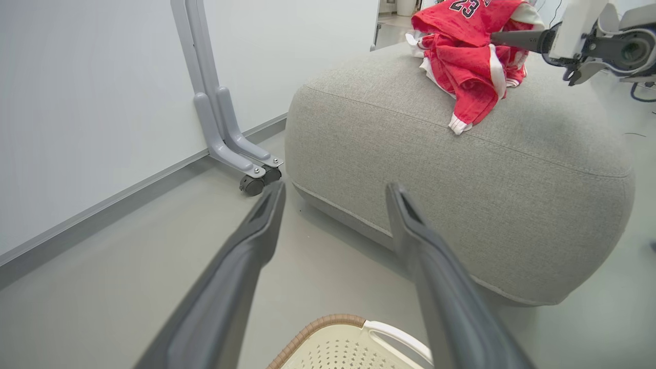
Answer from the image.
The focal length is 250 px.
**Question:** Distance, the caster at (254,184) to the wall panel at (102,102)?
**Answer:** 14.2 inches

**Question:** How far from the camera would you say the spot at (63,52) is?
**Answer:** 15.9 inches

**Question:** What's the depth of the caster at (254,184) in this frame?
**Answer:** 26.8 inches

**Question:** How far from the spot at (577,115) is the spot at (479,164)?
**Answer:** 6.9 inches

